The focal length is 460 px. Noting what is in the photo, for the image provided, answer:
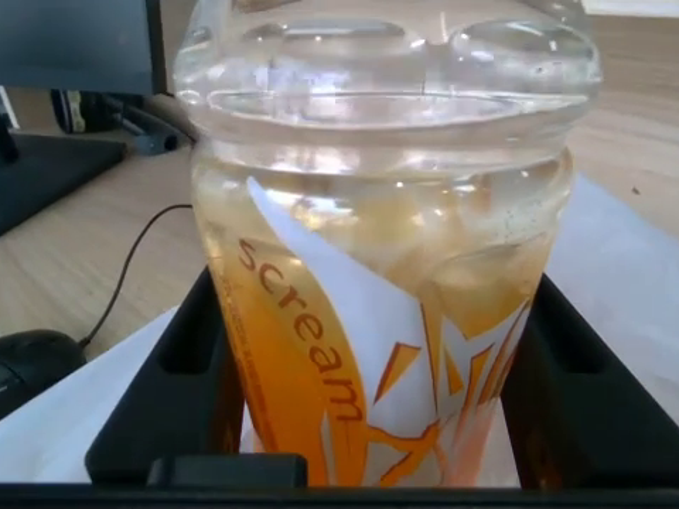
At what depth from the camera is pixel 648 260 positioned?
290mm

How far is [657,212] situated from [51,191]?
46.2 centimetres

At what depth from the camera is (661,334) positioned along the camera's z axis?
24.9 centimetres

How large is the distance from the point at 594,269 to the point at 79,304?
12.57 inches

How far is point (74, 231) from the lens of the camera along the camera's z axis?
1.155 feet

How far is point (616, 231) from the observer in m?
0.308

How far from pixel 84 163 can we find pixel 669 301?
18.46 inches

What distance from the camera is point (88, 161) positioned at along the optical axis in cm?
42.8

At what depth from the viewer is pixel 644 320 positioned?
0.844 ft

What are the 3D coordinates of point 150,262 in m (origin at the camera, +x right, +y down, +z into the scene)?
(-0.130, 0.006, 0.317)

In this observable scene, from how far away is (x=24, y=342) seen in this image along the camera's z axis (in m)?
0.223

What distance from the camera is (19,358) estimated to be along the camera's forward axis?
215mm

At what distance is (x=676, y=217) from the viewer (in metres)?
0.303

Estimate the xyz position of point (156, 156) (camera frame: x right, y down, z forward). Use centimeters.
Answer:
(-18.5, -9.9, 46.5)

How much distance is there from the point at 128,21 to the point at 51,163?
0.194 m

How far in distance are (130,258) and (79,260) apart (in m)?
0.036

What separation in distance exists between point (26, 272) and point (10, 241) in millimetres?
50

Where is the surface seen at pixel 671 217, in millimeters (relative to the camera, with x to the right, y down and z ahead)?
(219, -25, 305)
